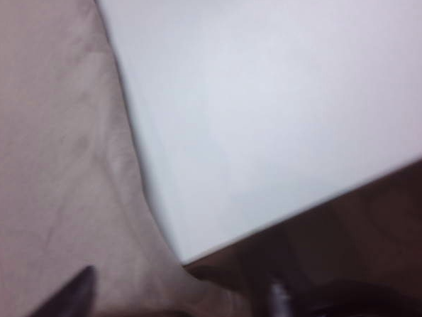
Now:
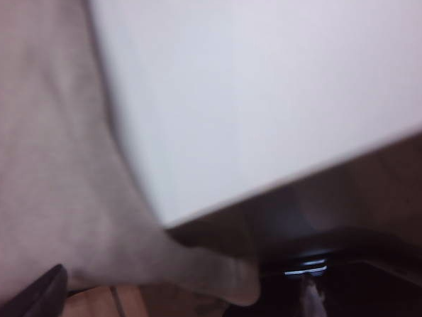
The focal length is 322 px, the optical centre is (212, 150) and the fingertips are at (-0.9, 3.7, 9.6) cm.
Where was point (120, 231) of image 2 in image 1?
[150, 267]
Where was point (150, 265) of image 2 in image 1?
[172, 292]
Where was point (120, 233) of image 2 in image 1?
[150, 269]
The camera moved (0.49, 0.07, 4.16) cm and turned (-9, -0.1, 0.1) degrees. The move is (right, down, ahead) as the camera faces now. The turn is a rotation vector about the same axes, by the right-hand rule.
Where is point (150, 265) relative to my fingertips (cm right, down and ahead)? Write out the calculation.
In image 1: (172, 292)
Lens distortion: small
With the camera's turn undone = (172, 292) rotated by (9, 0.1, -0.1) degrees = (175, 235)
Shift in y = 235 - 265 = -30 px
Pixels from centre = 235 - 150 = 85 px
Depth = (focal length · move down - pixels from centre · move ahead) / shift = (322 · 0.07 - 85 · 4.16) / (-30) = (22.54 - 353.6) / (-30) = -331.06 / (-30) = 11.0 cm
Right of the camera = (x - centre x) · depth / focal length = (150 - 212) · 11.0 / 322 = -2.1 cm
Down from the camera = (y - centre y) · depth / focal length = (265 - 150) · 11.0 / 322 = 3.9 cm
From the fingertips = (right, down, depth) - fingertips = (-2.1, 3.9, 11.0) - (-0.9, 3.7, 9.6) = (-1.2, 0.2, 1.4) cm
Between the fingers? maybe
